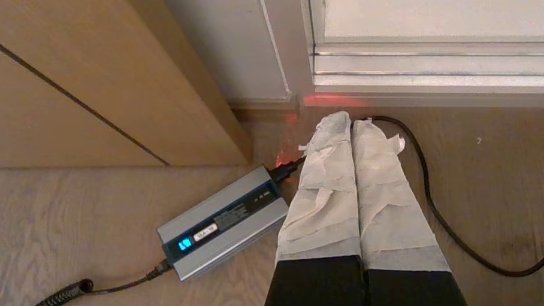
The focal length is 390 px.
Query: Give me a length estimate for the small grey power box.
A) 5.0 cm B) 22.1 cm C) 8.2 cm D) 13.4 cm
Result: B
Query: Can the hand, opened 5 cm, get around the small grey power box?
A) Yes B) No
Result: B
